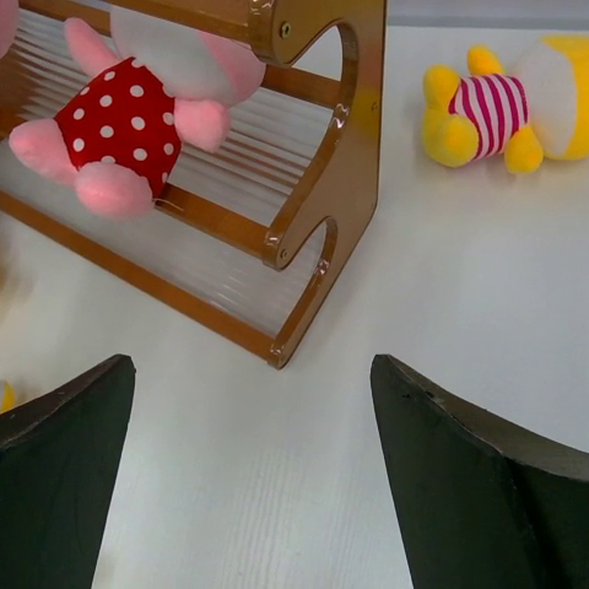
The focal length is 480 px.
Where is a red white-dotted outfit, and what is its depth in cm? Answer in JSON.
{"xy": [118, 122], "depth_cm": 29.1}
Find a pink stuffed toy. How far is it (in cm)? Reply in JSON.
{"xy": [163, 95], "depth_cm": 29.8}
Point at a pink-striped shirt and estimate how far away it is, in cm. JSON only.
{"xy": [491, 101], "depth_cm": 41.9}
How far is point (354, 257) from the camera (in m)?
0.464
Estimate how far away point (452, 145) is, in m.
0.423
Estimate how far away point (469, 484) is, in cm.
8.1
